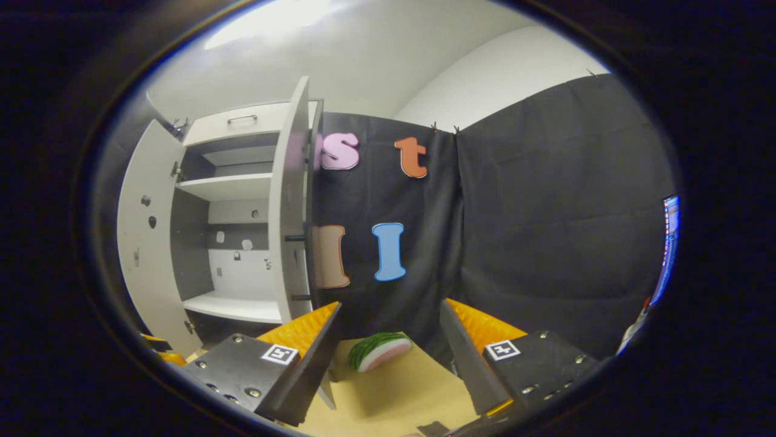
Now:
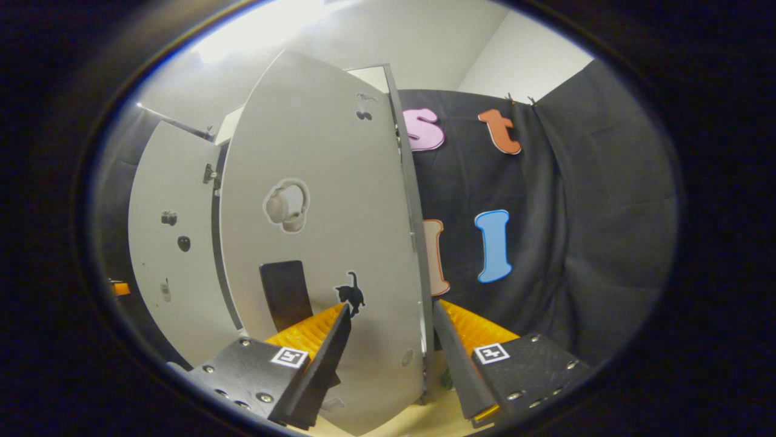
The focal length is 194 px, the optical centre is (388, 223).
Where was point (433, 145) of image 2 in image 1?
[348, 166]
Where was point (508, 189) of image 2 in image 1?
[407, 206]
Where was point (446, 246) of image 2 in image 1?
[346, 247]
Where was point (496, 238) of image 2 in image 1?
[390, 245]
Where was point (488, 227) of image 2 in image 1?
[383, 236]
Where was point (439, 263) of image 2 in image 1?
[340, 261]
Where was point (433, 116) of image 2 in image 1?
[355, 141]
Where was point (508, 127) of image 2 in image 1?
[420, 154]
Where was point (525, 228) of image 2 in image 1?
[419, 239]
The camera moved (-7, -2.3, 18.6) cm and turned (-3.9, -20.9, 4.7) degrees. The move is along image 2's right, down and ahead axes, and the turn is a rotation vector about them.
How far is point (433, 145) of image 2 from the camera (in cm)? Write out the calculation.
Match in image 1: (348, 166)
Lens distortion: too large to triangulate
Depth by eye ≈ 66.2 cm
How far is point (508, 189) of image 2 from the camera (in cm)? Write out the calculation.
Match in image 1: (407, 206)
Lens distortion: too large to triangulate
Depth by eye ≈ 65.2 cm
